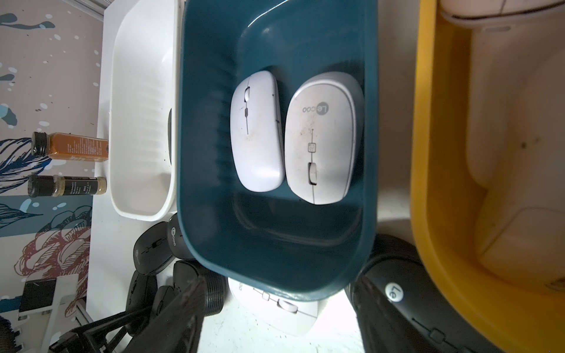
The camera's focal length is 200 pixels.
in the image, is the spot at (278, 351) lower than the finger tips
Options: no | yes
yes

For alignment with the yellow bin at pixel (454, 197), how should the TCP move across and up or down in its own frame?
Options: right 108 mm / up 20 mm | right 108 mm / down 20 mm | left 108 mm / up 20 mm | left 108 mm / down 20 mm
right 108 mm / up 20 mm

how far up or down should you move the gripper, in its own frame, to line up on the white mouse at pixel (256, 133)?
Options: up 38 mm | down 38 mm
up 38 mm

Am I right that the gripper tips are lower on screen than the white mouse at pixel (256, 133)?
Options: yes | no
yes

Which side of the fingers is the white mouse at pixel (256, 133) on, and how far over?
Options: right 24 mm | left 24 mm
left 24 mm

